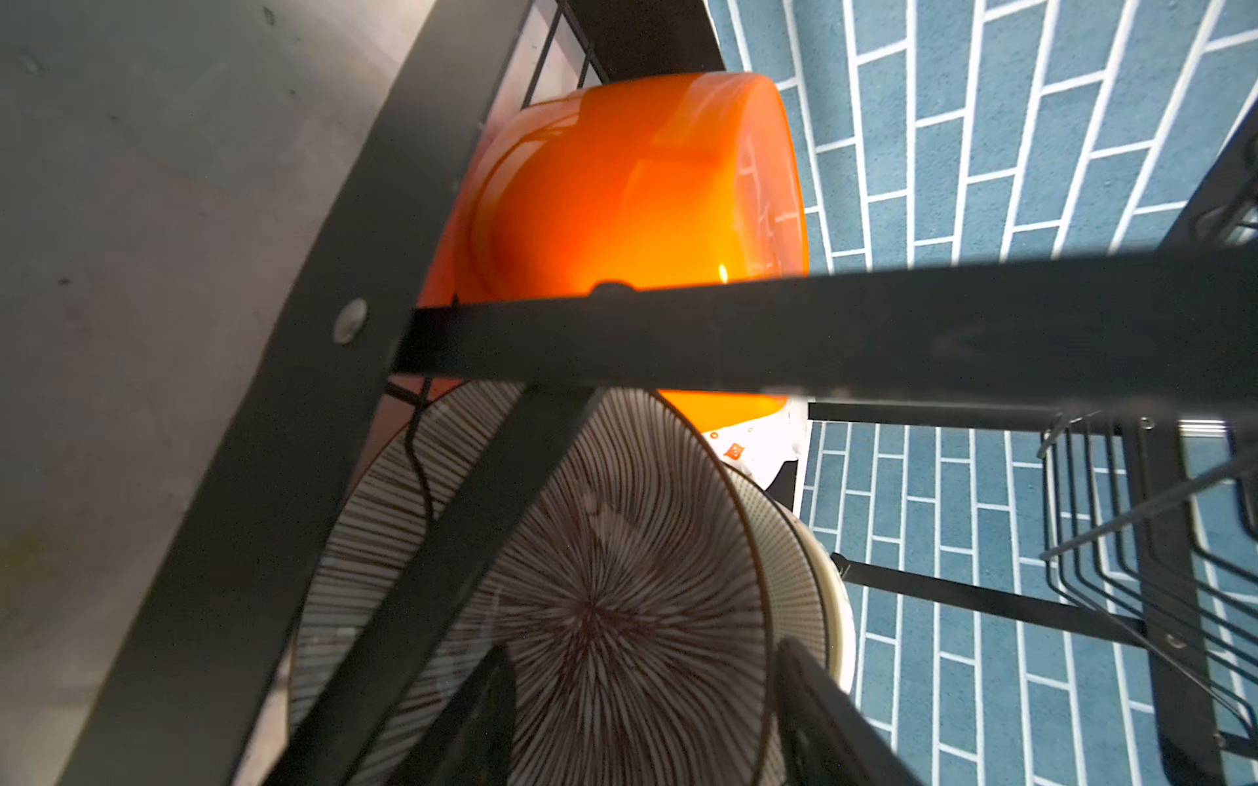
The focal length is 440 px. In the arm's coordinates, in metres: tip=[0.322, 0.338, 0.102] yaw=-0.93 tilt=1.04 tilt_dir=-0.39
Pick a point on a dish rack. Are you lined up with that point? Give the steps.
Dish rack: at (680, 333)
Going straight down, the gripper lands at: (403, 576)
Offset right in the image ≈ -0.036 m, ignoring height (the point only appears right of the landing spot because of the viewpoint)
Offset up in the image ≈ 0.059 m
Image right, in the arm's axes = (cos(yaw), sin(yaw)) = (cos(-0.93), sin(-0.93)) = (0.598, -0.802)
Image up, in the arm's axes = (-sin(yaw), cos(yaw)) = (0.802, 0.598)
Move = offset right × image right + offset up × image up = -0.036 × (0.598, -0.802) + 0.059 × (0.802, 0.598) = (0.026, 0.064) m
New position = tip + move = (0.322, 0.338) + (0.026, 0.064) = (0.348, 0.402) m
Length of the move = √(0.026² + 0.064²) = 0.069 m
Lined up (within 0.02 m)? 0.069 ≥ 0.02, so no
